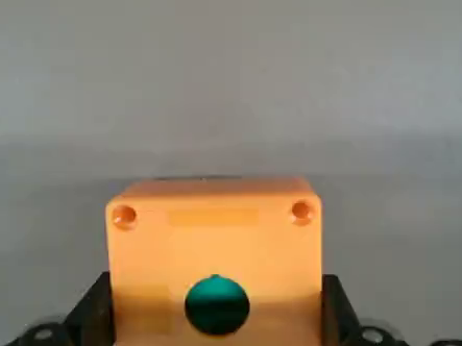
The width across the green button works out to 0.022m.
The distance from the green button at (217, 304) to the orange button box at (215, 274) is 0.011m.
